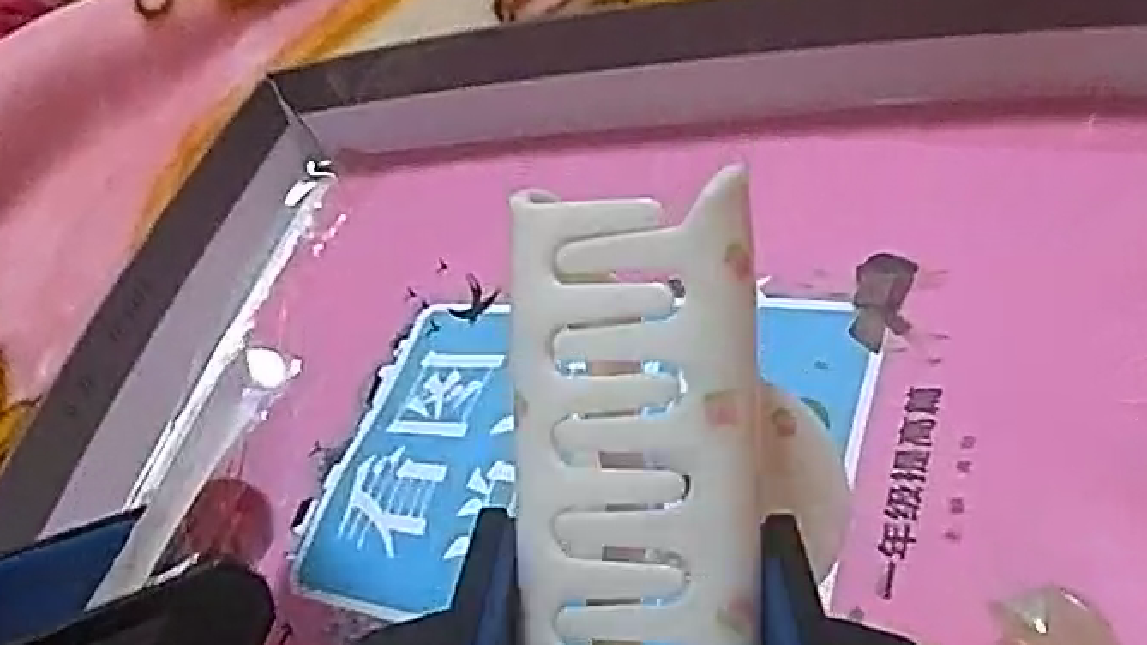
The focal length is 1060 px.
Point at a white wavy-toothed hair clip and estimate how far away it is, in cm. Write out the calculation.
Pixel: (638, 391)
Edges: (516, 500), (756, 498)
Size in the image = √((756 - 516)² + (500 - 498)²) = 240 px
Real size ≈ 2.5 cm
Depth = focal length × real size / size in the image = 1060 × 2.5 / 240 = 11.0 cm
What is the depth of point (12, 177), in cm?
42.4
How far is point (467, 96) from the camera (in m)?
0.300
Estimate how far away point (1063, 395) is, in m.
0.186
